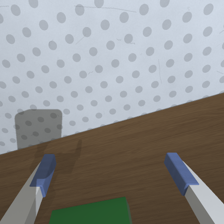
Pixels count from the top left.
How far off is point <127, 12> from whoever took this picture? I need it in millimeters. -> Depth: 101 millimeters.
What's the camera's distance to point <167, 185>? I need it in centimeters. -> About 123.4 centimeters from the camera.
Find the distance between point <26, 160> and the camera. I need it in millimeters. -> 976 millimeters.
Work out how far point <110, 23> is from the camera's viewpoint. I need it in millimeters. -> Looks like 103 millimeters.
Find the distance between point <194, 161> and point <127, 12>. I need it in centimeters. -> Just about 125.2 centimeters.
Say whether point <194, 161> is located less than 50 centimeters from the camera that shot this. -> Nope
